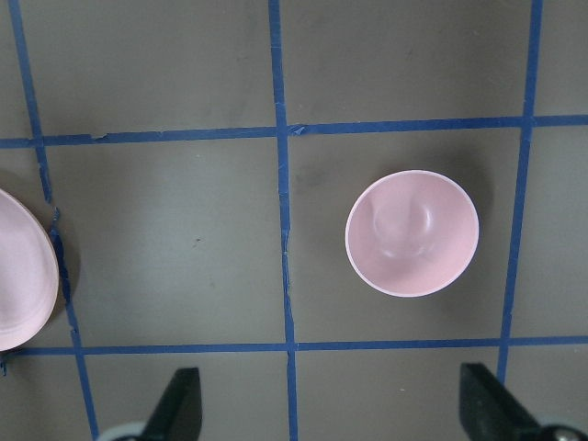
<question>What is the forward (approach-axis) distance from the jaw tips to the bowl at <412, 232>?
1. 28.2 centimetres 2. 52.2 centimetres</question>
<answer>1</answer>
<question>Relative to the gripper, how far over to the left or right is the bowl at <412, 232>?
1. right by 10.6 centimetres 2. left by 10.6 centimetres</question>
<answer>1</answer>
